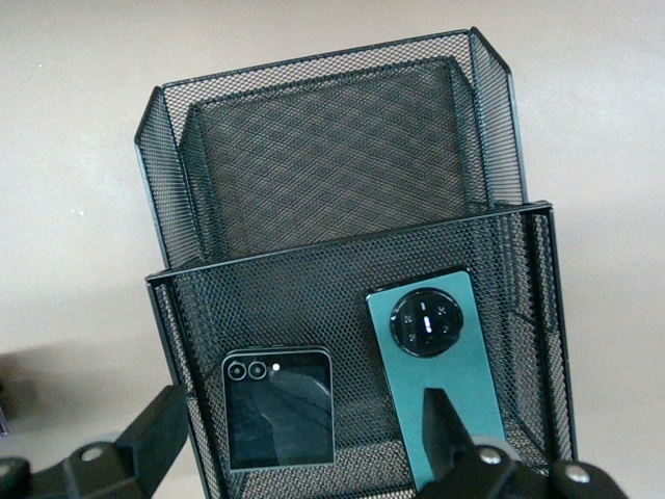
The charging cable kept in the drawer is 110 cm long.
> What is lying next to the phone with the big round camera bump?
A smaller black flip-style phone with two camera lenses lies to its left.
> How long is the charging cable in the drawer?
110 cm
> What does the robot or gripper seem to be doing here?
It seems to be handling phones in a mesh basket, either placing them or picking them up.
> i need the depth for the green phone seen at <441, 343>
No need to be exact. Say it as you would aloud.
Two hundred fifty-eight millimetres.
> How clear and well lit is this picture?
The picture is fairly sharp and brightly lit, with a slightly washed-out background.
